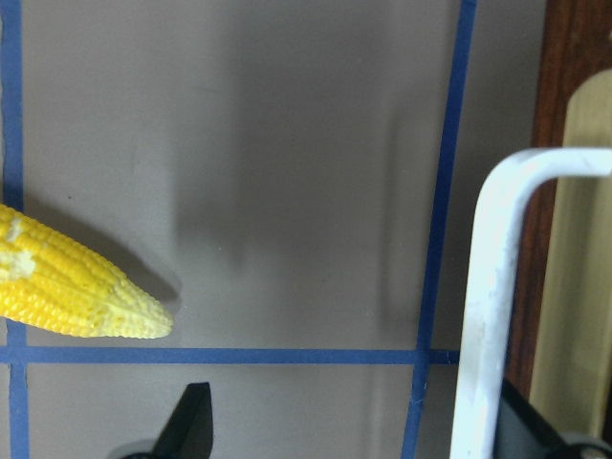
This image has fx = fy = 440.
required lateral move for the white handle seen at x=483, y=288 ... right
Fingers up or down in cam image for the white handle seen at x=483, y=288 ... up
